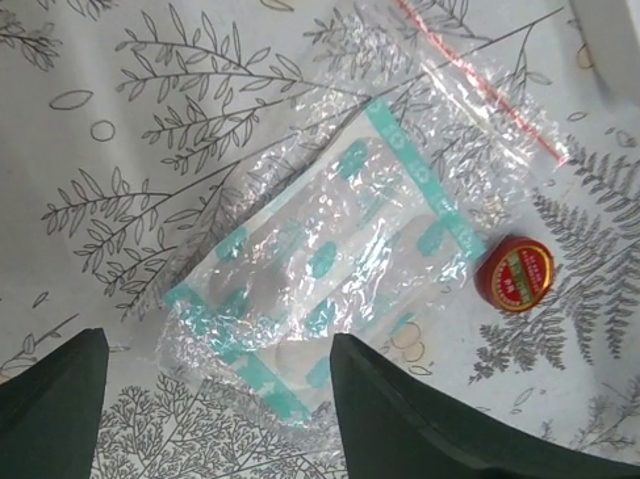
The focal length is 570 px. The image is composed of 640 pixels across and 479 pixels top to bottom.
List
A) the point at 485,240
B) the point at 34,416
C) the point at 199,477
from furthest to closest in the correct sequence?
1. the point at 485,240
2. the point at 199,477
3. the point at 34,416

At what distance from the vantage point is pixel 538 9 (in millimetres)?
191

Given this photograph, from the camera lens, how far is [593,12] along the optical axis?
19.0 centimetres

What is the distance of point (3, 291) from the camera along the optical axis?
14.6cm

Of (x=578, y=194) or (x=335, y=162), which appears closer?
(x=335, y=162)

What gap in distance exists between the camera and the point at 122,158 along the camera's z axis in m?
0.15

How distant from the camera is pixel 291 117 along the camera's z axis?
167mm

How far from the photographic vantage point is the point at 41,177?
14.4 cm

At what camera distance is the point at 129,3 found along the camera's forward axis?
144 mm

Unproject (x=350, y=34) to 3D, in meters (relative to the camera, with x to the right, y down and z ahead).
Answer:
(0.008, -0.059, 0.169)

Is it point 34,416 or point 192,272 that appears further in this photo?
point 192,272

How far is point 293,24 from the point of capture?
162 millimetres

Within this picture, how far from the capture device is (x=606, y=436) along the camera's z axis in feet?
0.81

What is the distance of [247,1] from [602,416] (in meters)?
0.21

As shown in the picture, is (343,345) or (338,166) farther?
(338,166)

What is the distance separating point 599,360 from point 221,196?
164mm

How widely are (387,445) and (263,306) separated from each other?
0.08 meters

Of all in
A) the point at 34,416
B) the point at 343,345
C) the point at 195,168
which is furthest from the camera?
the point at 195,168

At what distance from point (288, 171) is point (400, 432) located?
0.10 meters

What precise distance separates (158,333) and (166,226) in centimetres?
3.3

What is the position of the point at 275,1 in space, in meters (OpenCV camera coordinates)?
(-0.013, -0.065, 0.159)

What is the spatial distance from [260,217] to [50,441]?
0.09 meters

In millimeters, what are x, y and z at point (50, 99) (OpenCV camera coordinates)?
(-71, -37, 141)
